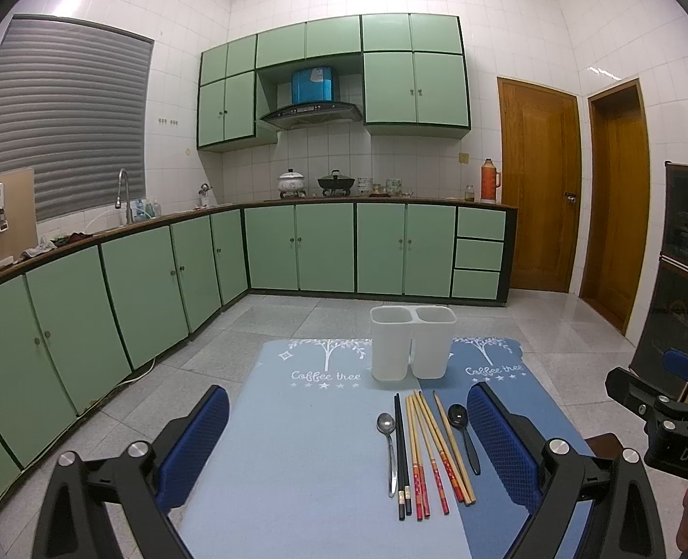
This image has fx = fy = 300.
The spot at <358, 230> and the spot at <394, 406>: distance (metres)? The distance from the spot at <358, 230> to the spot at <394, 406> is 1.80 metres.
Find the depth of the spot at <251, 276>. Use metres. From where the picture was taken, the spot at <251, 276> is about 2.47 metres away.
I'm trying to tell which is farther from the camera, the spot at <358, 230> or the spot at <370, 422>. Of the spot at <358, 230> and the spot at <370, 422>, the camera is farther from the spot at <358, 230>.
